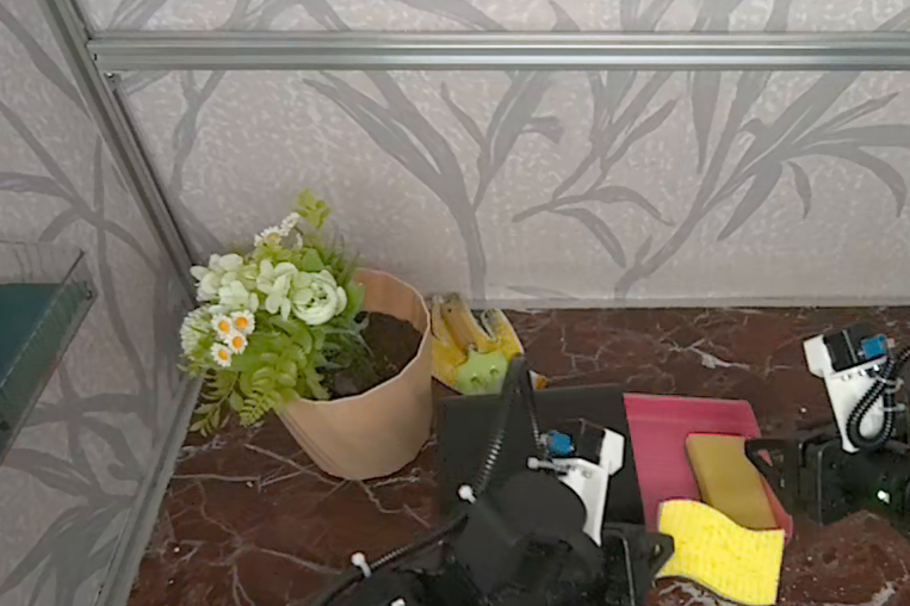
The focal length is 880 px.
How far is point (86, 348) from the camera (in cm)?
100.2
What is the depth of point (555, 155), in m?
1.088
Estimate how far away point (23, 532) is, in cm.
89.0
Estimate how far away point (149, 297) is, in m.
1.142
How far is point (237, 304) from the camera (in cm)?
80.4
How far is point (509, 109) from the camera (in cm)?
103.5
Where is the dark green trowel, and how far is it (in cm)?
(1, 332), 76.0 cm
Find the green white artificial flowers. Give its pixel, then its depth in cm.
(266, 320), 81.3 cm
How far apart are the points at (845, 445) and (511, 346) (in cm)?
60.9
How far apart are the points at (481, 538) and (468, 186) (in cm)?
69.3
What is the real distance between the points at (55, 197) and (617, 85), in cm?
62.7
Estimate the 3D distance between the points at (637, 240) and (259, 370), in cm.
57.0
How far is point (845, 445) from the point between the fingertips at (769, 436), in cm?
10.5
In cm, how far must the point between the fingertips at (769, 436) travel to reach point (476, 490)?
30.9
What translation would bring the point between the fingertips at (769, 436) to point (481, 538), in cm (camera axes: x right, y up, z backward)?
-22.0, -4.8, 22.2
